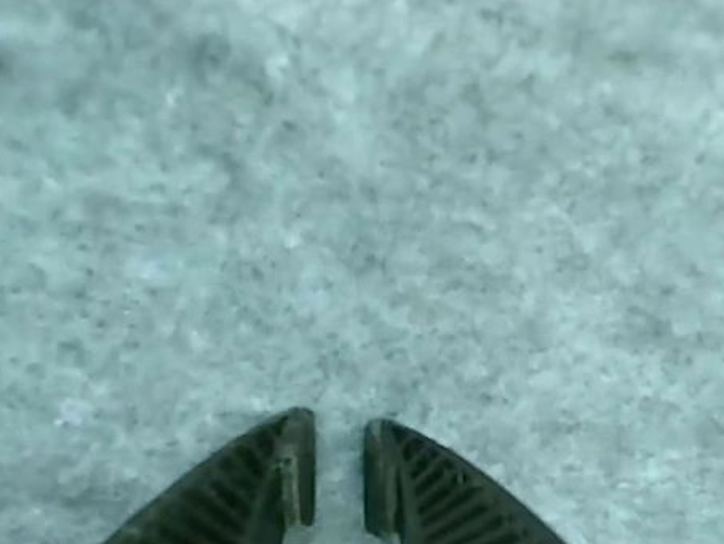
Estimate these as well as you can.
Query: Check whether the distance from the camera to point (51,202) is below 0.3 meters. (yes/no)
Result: yes
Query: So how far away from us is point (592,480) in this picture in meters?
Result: 0.120 meters
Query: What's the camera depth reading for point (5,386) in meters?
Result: 0.117 meters
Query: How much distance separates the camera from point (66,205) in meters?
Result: 0.111 meters
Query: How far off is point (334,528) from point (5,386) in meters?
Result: 0.059 meters
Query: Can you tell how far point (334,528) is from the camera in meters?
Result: 0.122 meters
